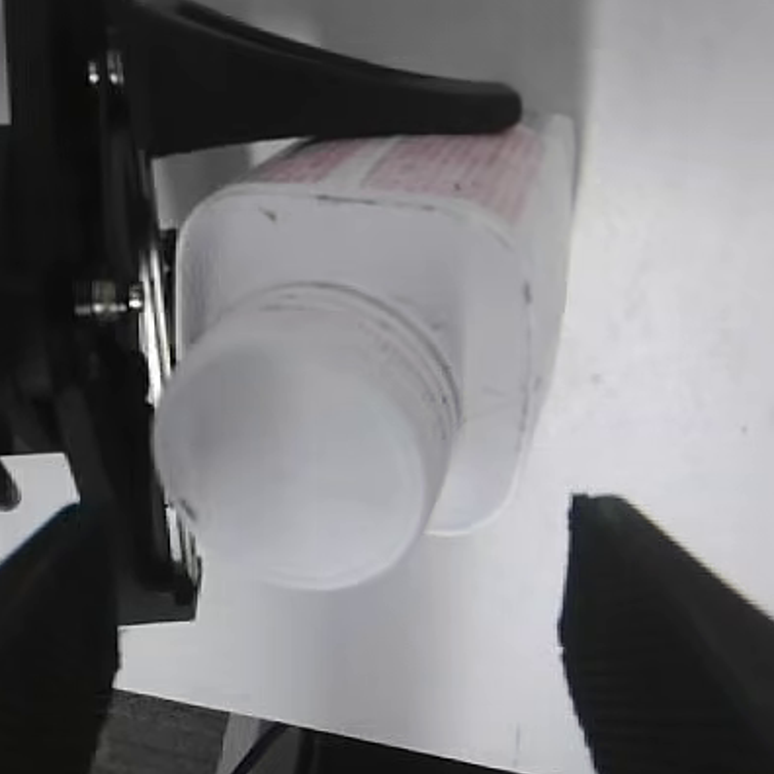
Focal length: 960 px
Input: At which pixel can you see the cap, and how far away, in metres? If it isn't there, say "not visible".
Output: x=298, y=454, 0.120 m
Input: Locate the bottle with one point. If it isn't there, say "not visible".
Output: x=473, y=270
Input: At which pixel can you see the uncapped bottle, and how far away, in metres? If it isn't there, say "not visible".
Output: not visible
